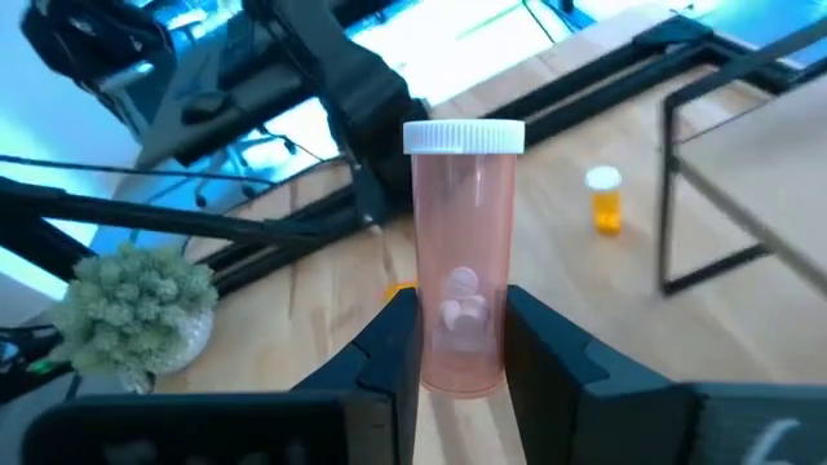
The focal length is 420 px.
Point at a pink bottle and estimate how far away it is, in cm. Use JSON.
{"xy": [463, 150], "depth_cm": 8.8}
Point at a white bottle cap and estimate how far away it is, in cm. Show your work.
Location: (441, 136)
Edges: (403, 136), (523, 136)
Size in the image = 523 − 403 = 120 px
True size ≈ 2.6 cm
Distance = focal length × true size ÷ size in the image = 420 × 2.6 ÷ 120 = 9.1 cm
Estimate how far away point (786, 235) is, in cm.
17.0
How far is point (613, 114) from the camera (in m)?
0.469
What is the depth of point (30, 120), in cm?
248.3
